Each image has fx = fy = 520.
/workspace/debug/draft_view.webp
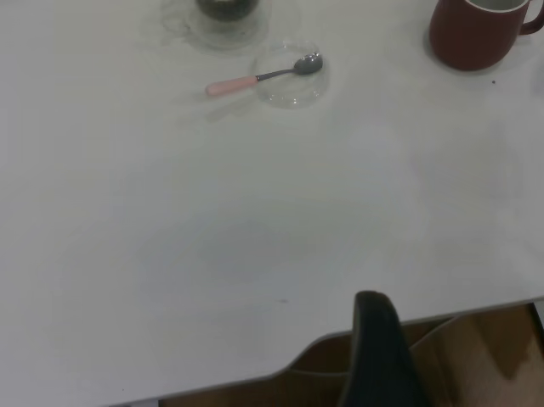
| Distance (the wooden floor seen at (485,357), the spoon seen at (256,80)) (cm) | 94.7 |
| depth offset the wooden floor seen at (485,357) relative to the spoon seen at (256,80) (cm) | 64.1 |
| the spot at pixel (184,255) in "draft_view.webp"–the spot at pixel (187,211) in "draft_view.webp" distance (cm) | 4.5 |
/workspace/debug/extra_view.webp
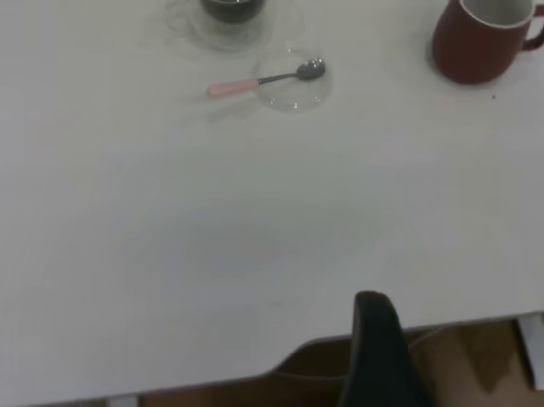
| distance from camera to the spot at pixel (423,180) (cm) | 52.7 |
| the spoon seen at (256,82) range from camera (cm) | 56.9 |
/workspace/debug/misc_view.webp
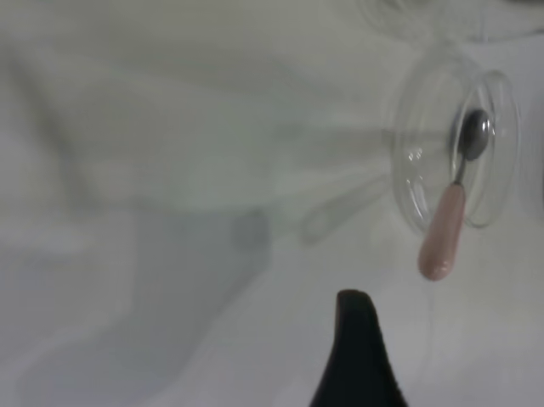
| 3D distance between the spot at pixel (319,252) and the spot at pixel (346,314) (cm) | 9.6 |
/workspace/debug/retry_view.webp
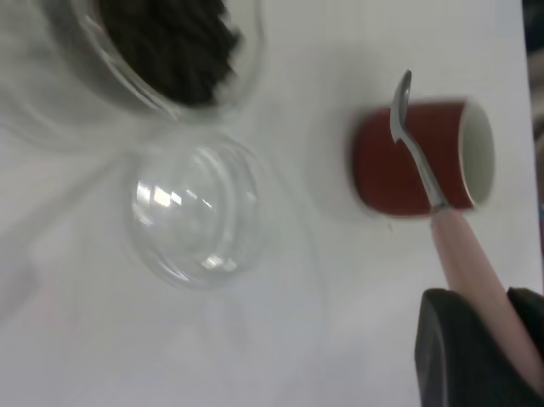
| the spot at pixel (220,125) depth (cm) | 31.0 |
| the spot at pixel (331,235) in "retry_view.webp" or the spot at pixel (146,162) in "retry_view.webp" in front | spot at pixel (146,162) in "retry_view.webp" |
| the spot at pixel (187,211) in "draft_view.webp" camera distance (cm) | 50.5 |
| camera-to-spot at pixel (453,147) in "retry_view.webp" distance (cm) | 35.6 |
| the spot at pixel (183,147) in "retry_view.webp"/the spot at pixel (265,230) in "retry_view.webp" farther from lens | spot at pixel (265,230) in "retry_view.webp" |
